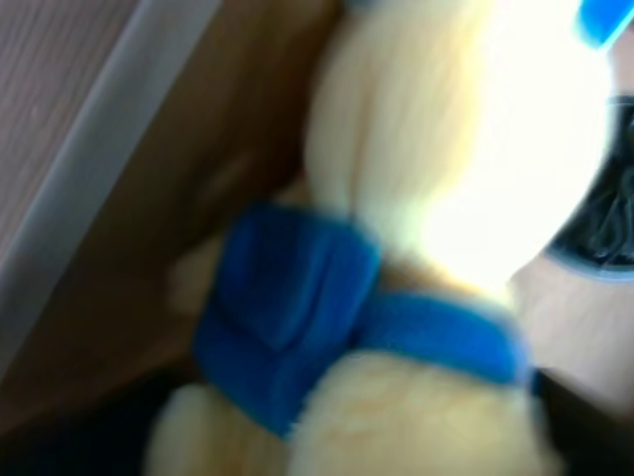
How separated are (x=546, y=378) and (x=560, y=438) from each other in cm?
1.3

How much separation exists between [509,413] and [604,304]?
3.60 inches

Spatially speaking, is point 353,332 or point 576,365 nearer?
point 353,332

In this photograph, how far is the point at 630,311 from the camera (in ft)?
0.431

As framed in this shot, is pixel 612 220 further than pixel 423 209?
Yes

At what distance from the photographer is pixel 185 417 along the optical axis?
8.3 cm

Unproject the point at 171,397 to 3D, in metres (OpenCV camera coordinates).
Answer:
(-0.029, 0.032, 0.088)

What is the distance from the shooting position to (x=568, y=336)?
0.449ft

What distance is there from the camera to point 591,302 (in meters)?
0.134

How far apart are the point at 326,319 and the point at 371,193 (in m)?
0.024

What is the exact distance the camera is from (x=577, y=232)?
0.426 feet

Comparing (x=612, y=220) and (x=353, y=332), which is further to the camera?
(x=612, y=220)

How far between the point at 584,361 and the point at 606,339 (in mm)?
10

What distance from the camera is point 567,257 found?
0.434 ft

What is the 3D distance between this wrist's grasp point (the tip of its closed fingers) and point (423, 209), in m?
0.045

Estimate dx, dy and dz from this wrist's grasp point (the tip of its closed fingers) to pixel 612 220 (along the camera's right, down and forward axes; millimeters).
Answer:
(86, -39, 32)

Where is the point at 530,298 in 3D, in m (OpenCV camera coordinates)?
(0.072, 0.020, 0.140)

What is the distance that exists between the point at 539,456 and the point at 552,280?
0.284 feet

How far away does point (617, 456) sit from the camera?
2.13 inches

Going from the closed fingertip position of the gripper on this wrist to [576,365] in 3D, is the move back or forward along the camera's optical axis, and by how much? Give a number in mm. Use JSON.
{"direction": "forward", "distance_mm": 42}

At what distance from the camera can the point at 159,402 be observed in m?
0.085

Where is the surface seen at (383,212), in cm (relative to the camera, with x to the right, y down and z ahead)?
(1.3, -0.5, 7.9)

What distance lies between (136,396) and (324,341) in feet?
0.117

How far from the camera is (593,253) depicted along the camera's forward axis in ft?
0.423
